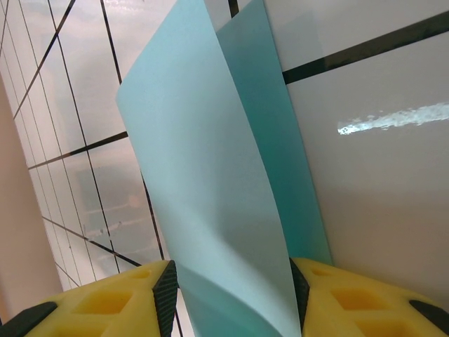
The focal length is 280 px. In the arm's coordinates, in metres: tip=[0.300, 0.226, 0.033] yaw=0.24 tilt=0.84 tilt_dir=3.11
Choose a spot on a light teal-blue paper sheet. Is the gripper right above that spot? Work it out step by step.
Light teal-blue paper sheet: at (195, 147)
Where the gripper would land: (268, 251)
Offset right in the image ≈ -0.039 m
Offset up in the image ≈ 0.036 m
Image right, in the arm's axes = (cos(yaw), sin(yaw)) = (cos(0.24), sin(0.24)) = (0.971, 0.238)
Image up, in the arm's axes = (-sin(yaw), cos(yaw)) = (-0.238, 0.971)
Move = offset right × image right + offset up × image up = -0.039 × (0.971, 0.238) + 0.036 × (-0.238, 0.971) = (-0.046, 0.026) m
New position = tip + move = (0.300, 0.226) + (-0.046, 0.026) = (0.254, 0.252) m
Distance to move = √((-0.046)² + 0.026²) = 0.053 m
Lined up (within 0.02 m)? 0.053 ≥ 0.02, so no
